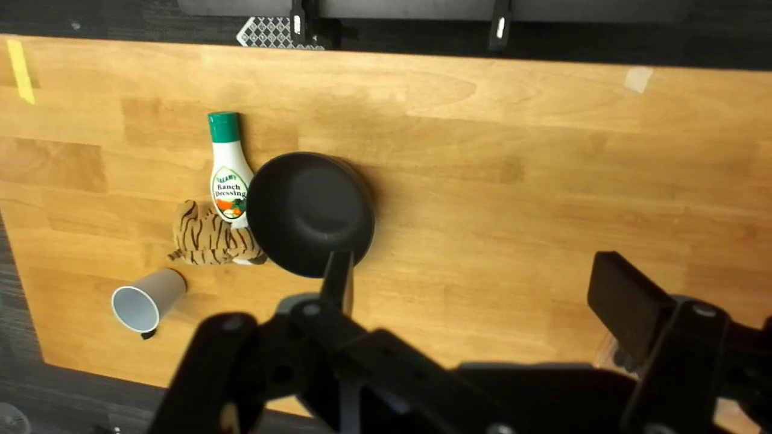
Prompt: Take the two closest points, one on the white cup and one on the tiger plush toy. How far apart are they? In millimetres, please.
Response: approximately 97 mm

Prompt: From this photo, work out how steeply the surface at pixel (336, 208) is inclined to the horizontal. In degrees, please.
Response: approximately 1°

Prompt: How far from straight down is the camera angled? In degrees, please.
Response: approximately 24°

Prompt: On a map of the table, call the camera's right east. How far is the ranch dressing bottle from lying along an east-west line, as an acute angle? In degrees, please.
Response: approximately 84°

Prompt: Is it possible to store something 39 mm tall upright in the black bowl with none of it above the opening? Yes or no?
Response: yes

